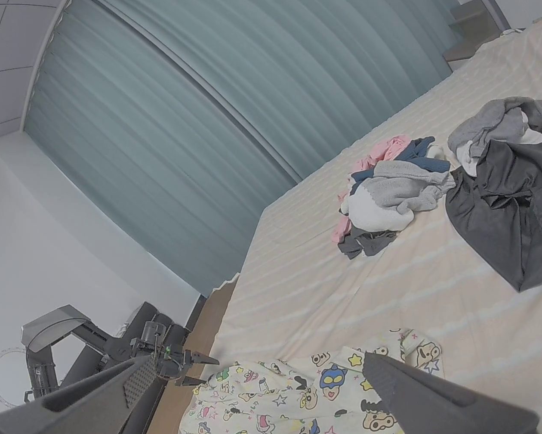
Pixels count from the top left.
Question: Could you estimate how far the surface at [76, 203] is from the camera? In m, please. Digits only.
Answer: 1.73

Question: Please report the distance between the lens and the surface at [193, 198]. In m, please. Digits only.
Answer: 1.81

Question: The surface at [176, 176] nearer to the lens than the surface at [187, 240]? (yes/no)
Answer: yes

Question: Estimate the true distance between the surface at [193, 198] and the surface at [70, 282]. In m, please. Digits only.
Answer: 1.32

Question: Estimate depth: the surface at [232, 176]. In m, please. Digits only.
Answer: 1.69

